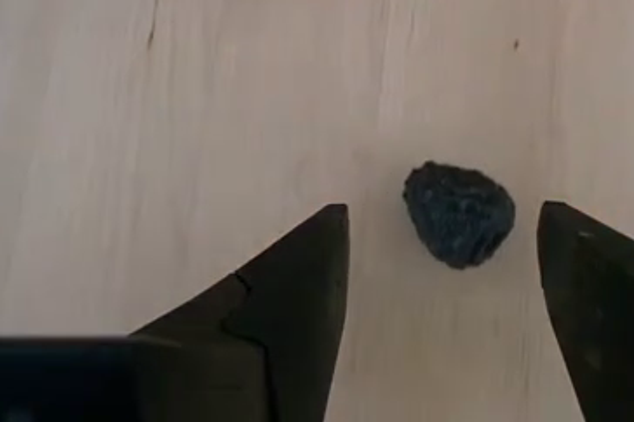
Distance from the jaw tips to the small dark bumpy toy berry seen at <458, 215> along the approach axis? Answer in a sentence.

Moving straight along its axis, the tool tip reaches the level of the small dark bumpy toy berry seen at <458, 215> after 23mm.

